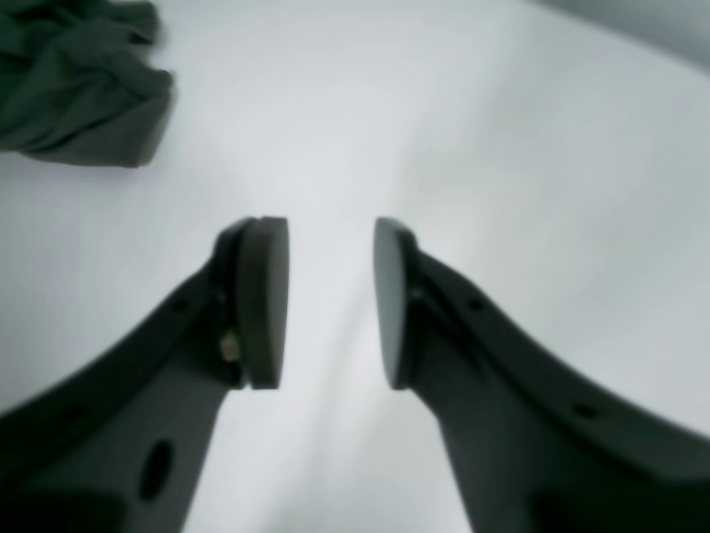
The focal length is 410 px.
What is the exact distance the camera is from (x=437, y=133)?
0.371 m

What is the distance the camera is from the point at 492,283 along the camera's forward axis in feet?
1.082

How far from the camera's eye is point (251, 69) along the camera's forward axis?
1.233 ft

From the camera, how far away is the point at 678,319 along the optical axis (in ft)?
1.102

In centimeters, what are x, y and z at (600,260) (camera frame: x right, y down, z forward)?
(20.1, -0.5, 34.5)

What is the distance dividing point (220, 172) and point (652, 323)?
0.369 metres

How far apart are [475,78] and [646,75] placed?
173 millimetres

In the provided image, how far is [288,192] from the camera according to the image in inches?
13.31

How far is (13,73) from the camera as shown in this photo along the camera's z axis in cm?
33.1

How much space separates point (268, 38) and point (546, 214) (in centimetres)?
30.6

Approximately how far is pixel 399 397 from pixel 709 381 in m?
0.237

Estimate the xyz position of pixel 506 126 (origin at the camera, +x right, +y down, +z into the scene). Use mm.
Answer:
(138, -127, 380)

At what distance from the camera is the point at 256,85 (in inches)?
14.59

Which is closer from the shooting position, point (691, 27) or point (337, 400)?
point (337, 400)

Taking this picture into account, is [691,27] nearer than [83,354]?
No

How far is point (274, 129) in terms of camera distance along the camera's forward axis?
35.7 centimetres

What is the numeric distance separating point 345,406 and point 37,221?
0.933 ft

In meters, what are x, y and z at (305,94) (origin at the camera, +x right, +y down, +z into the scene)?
(-0.047, -0.159, 0.372)

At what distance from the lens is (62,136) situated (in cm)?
32.0

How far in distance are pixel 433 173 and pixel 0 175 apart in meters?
0.367

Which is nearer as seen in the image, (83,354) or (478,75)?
(83,354)
